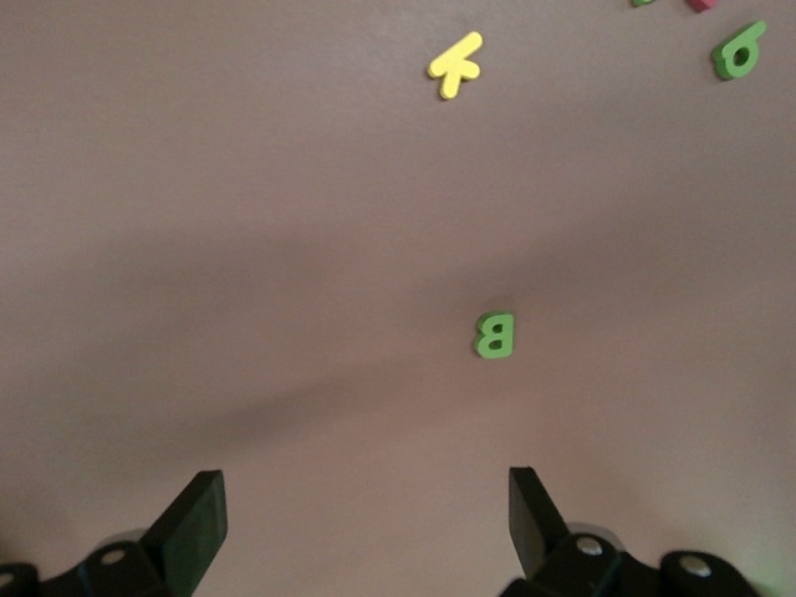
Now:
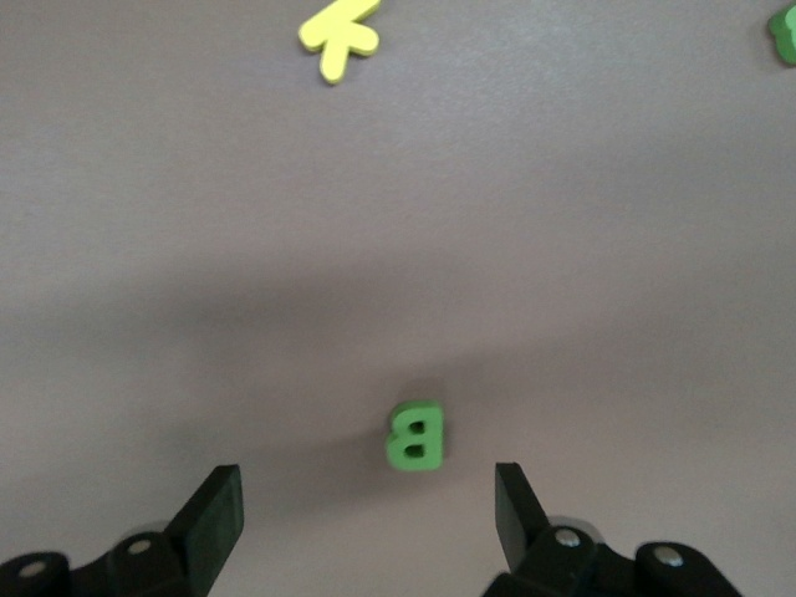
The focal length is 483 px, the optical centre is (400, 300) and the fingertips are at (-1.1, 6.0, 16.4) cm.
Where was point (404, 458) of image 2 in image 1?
[489, 349]
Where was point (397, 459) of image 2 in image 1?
[484, 351]
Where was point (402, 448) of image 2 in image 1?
[487, 343]
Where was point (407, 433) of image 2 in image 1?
[491, 333]
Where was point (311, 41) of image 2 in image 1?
[437, 73]
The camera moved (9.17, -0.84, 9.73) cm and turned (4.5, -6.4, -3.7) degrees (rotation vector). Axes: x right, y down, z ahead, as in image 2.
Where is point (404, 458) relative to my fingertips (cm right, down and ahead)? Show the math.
In image 1: (489, 349)
Lens distortion: small
Corrected for the turn = (489, 349) rotated by (-4.5, 6.4, 3.7) degrees = (543, 397)
Parallax in x = 543 - 404 = 139 px
Pixels from centre = 543 - 400 = 143 px
Depth = (focal length * move right - pixels from centre * move ahead) / parallax = (483 * 9.17 - 143 * 9.73) / 139 = (4429.11 - 1391.39) / 139 = 3037.72 / 139 = 21.9 cm
Right of the camera = (x - centre x) * depth / focal length = (404 - 400) * 21.9 / 483 = 0.2 cm
Down from the camera = (y - centre y) * depth / focal length = (458 - 300) * 21.9 / 483 = 7.2 cm
Offset = (right, down, depth) - fingertips = (0.2, 7.2, 21.9) - (-1.1, 6.0, 16.4) = (1.3, 1.2, 5.5) cm
Between the fingers? no
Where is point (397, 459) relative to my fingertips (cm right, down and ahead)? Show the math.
In image 1: (484, 351)
Lens distortion: small
Corrected for the turn = (484, 351) rotated by (-4.5, 6.4, 3.7) degrees = (537, 399)
Parallax in x = 537 - 397 = 140 px
Pixels from centre = 537 - 400 = 137 px
Depth = (focal length * move right - pixels from centre * move ahead) / parallax = (483 * 9.17 - 137 * 9.73) / 140 = (4429.11 - 1333.01) / 140 = 3096.1 / 140 = 22.1 cm
Right of the camera = (x - centre x) * depth / focal length = (397 - 400) * 22.1 / 483 = -0.1 cm
Down from the camera = (y - centre y) * depth / focal length = (459 - 300) * 22.1 / 483 = 7.3 cm
Offset = (right, down, depth) - fingertips = (-0.1, 7.3, 22.1) - (-1.1, 6.0, 16.4) = (1.0, 1.3, 5.7) cm
Between the fingers? no
